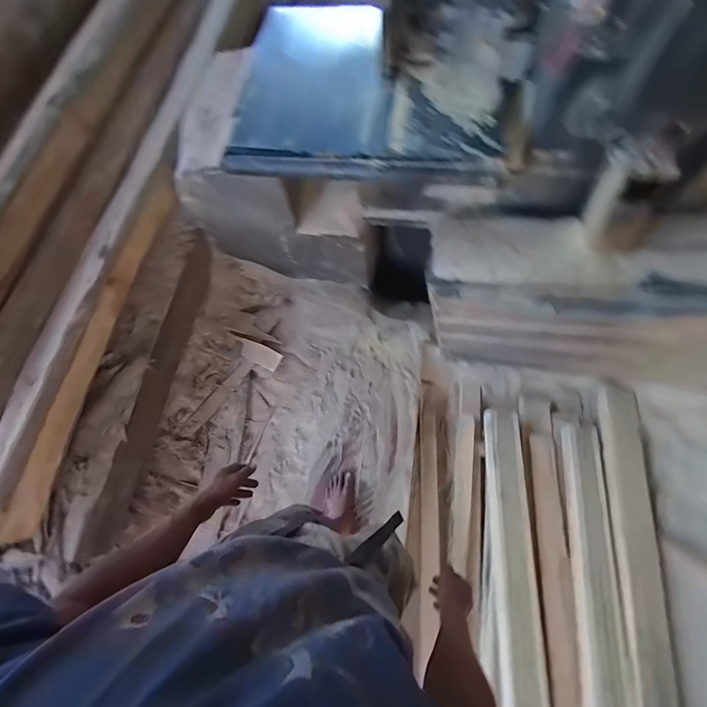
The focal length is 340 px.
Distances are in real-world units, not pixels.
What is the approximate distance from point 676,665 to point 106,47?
279.0cm

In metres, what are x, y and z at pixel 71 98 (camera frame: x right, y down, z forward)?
(-0.915, -0.827, 1.099)

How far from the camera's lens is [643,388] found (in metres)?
1.335

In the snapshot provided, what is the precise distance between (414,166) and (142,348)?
1.110m

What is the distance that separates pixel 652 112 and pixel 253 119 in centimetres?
105.0

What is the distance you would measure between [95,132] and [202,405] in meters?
1.056

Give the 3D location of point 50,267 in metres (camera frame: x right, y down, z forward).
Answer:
(-0.993, -0.282, 1.109)

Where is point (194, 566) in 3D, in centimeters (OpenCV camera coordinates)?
(-14.7, 19.7, 31.3)

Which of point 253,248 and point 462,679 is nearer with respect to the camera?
point 462,679

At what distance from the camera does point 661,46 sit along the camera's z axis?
58.1 cm

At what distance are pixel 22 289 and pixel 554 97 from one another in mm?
1585

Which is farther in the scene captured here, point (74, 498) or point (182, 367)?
point (182, 367)

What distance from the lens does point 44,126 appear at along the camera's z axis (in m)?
1.061

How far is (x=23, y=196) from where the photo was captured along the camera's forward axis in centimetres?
101.8

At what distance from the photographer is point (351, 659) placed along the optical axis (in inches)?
10.00

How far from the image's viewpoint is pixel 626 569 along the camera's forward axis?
1.203 metres

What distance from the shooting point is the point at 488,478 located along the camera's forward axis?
1387 mm

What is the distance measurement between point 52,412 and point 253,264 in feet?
3.015

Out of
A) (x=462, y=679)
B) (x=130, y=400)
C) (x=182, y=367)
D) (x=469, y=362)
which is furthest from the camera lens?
(x=469, y=362)

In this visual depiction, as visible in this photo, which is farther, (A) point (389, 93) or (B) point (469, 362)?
(B) point (469, 362)

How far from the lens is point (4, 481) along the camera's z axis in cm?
91.6

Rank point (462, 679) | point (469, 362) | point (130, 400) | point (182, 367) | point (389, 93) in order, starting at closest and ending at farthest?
point (462, 679) < point (389, 93) < point (130, 400) < point (182, 367) < point (469, 362)

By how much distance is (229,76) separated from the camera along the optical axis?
1.174 metres
